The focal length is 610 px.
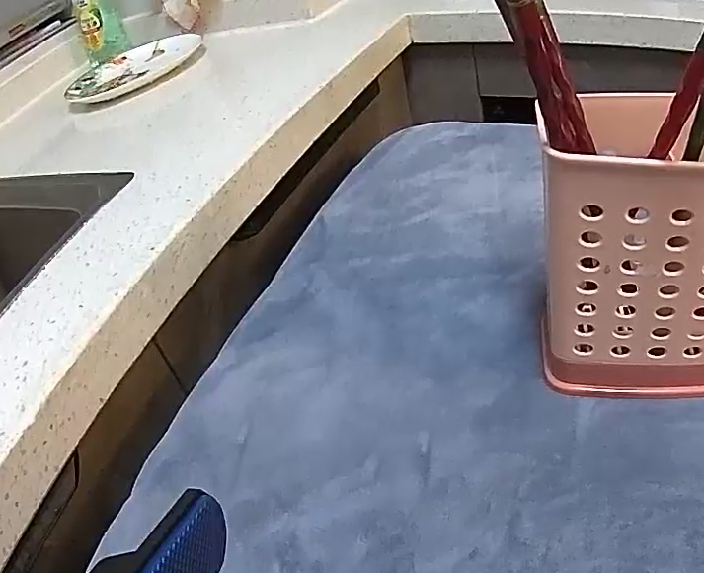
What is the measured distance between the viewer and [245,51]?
2.333 feet

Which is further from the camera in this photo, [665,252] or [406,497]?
[406,497]

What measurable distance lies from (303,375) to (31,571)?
213 millimetres

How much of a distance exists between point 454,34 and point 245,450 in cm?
56.8

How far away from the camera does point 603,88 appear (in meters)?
0.662

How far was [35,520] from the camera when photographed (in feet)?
1.012

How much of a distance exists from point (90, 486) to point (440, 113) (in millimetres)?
634

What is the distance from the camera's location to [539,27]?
0.621 ft

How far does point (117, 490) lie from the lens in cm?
37.2

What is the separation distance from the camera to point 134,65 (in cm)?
77.2

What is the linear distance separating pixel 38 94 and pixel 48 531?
0.784 m

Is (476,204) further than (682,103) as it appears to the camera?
Yes

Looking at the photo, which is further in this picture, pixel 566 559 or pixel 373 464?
pixel 373 464

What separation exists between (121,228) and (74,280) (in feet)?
0.188

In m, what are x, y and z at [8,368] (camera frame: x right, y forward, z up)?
(-0.225, 0.345, -0.049)

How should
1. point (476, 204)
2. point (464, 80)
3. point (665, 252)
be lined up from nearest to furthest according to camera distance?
point (665, 252) → point (476, 204) → point (464, 80)

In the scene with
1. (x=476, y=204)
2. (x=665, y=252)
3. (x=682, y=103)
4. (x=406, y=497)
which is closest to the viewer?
(x=682, y=103)

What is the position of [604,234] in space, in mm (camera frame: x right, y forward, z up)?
(105, 238, 22)

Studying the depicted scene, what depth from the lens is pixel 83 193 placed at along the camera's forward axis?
515 millimetres

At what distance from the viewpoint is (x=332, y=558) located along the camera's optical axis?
10.57 inches

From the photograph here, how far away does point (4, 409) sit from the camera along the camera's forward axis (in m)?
0.317

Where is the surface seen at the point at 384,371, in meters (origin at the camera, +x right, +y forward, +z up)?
(0.018, 0.349, -0.049)

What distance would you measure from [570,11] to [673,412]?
1.694 ft
